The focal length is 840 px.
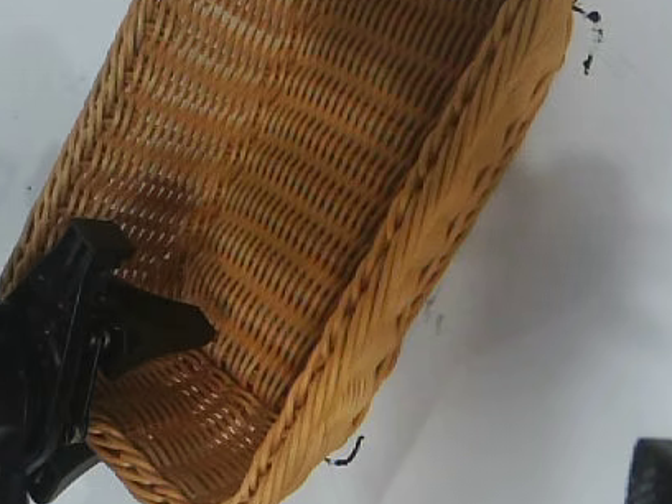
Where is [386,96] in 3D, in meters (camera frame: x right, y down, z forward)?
(0.022, -0.070, 0.380)

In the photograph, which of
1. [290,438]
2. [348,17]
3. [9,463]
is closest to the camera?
[9,463]

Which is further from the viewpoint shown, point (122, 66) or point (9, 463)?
point (122, 66)

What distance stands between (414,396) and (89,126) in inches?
7.26

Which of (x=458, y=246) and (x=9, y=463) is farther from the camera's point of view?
(x=458, y=246)

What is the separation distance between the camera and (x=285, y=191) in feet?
1.33

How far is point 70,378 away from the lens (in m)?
0.32

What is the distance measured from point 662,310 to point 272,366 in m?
0.17

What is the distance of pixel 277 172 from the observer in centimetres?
40.9

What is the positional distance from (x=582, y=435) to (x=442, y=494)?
64mm

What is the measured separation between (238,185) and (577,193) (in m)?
0.17

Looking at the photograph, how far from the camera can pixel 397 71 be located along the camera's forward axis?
38.0 centimetres

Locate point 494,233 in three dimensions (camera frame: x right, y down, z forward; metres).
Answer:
(0.065, -0.008, 0.350)

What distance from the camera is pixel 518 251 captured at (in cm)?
34.4

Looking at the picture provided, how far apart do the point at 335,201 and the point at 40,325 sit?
0.14m

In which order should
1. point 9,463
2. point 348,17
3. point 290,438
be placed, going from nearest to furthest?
point 9,463 → point 290,438 → point 348,17

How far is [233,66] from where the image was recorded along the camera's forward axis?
15.73 inches

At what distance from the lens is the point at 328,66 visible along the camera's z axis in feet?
1.31

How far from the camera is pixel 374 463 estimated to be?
36.6 centimetres

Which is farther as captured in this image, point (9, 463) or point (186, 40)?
point (186, 40)

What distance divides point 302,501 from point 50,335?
14.0 centimetres

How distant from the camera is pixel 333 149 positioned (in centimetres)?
39.3

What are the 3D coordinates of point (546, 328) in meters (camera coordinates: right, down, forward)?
(0.083, 0.030, 0.334)
